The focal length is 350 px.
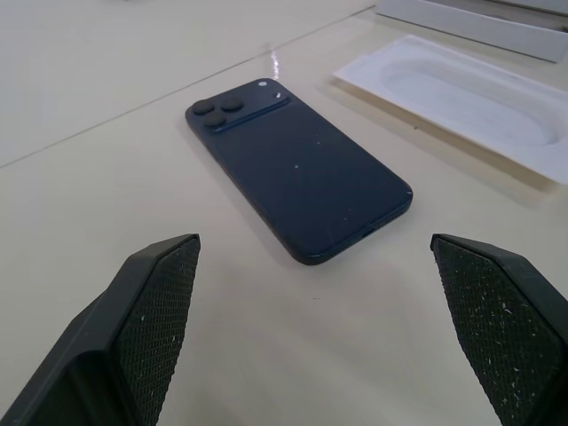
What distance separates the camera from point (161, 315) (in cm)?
7.4

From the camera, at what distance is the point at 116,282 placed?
6.8cm

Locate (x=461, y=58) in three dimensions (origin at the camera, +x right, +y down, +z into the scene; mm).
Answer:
(137, -123, 270)

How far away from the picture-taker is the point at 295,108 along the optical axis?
230 millimetres

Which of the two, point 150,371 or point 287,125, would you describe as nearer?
point 150,371

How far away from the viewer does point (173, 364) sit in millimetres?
81

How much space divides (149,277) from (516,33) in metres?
0.323

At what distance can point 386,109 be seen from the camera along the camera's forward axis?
24.0 centimetres

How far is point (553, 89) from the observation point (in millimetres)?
235

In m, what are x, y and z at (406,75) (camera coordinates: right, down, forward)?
(0.092, -0.106, 0.265)

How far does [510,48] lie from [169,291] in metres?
0.318

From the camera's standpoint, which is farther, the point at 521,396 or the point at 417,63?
the point at 417,63

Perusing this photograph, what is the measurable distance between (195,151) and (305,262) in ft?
0.369

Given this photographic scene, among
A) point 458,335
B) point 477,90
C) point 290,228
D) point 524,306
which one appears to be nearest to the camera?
point 524,306

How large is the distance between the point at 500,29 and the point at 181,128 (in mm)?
258

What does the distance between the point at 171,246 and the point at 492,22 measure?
314 mm

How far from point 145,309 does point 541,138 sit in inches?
9.46

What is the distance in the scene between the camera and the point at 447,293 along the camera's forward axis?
9.5cm

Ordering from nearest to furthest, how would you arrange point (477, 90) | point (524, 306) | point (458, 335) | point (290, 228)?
point (524, 306)
point (458, 335)
point (290, 228)
point (477, 90)

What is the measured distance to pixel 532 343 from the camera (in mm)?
61

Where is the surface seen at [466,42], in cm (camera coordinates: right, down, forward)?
(15.2, -14.5, 29.1)

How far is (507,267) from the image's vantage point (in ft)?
0.238
